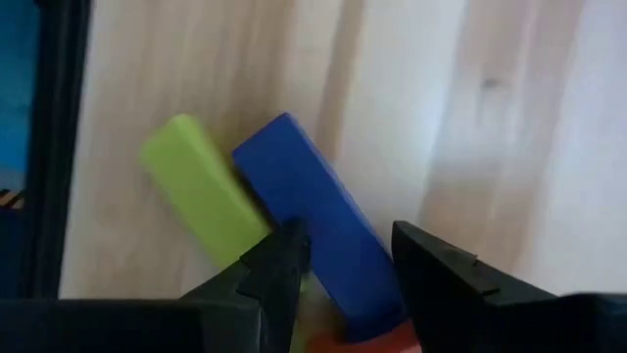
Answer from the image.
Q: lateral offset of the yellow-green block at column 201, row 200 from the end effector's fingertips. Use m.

0.050 to the left

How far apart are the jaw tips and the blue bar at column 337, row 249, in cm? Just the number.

0.8

